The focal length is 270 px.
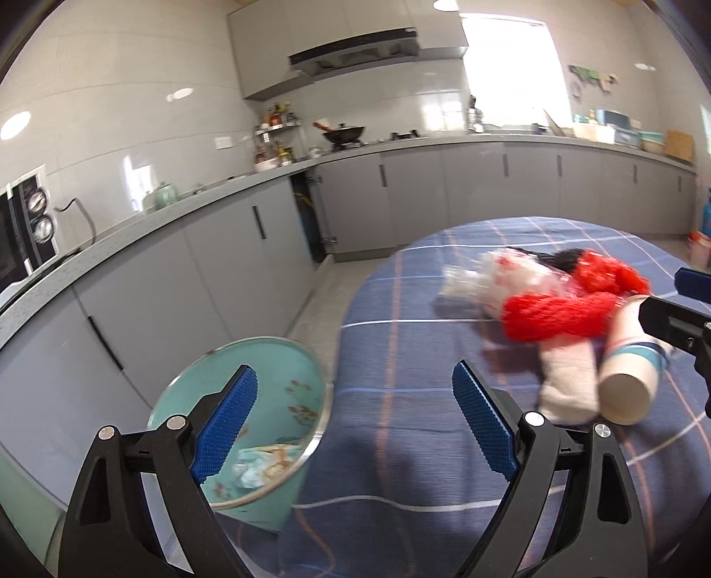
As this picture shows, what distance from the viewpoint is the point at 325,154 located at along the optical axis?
1775 mm

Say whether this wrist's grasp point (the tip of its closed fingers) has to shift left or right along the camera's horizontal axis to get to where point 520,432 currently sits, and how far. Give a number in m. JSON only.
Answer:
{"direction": "right", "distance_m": 0.051}

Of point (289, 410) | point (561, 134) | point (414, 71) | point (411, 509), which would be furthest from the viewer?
point (414, 71)

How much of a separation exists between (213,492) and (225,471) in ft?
0.212

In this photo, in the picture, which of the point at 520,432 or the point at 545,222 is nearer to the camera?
the point at 520,432

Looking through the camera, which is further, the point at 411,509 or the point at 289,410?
the point at 289,410

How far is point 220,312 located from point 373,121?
1.900 m

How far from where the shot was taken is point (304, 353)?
0.287 metres

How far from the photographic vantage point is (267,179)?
43.78 inches

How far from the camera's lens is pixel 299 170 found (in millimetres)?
1439

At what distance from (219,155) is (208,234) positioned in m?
1.115

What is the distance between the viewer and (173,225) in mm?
639

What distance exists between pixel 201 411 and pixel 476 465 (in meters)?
0.146

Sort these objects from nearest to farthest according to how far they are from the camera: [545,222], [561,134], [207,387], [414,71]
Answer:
[207,387] → [545,222] → [561,134] → [414,71]

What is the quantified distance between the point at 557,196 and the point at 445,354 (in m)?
1.911

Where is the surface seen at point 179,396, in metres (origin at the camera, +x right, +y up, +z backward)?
(-0.214, -0.131, -0.273)

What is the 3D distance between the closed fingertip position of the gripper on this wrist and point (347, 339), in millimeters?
134

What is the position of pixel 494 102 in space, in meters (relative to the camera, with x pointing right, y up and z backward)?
(1.156, 1.536, -1.615)

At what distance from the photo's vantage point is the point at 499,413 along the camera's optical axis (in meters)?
0.072

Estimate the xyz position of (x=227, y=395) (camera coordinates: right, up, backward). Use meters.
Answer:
(-0.044, -0.037, -0.086)

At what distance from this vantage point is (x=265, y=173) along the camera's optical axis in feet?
3.588

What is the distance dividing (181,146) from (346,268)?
4.470 ft

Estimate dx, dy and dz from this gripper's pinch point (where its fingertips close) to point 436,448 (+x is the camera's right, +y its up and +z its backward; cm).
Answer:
(5.1, -6.1, -1.1)

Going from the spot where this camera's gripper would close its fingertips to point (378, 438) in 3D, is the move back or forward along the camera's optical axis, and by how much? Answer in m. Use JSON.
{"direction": "forward", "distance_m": 0.026}

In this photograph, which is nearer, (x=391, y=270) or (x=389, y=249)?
(x=391, y=270)

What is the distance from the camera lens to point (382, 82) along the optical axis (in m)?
1.730

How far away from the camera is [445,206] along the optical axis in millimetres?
1656
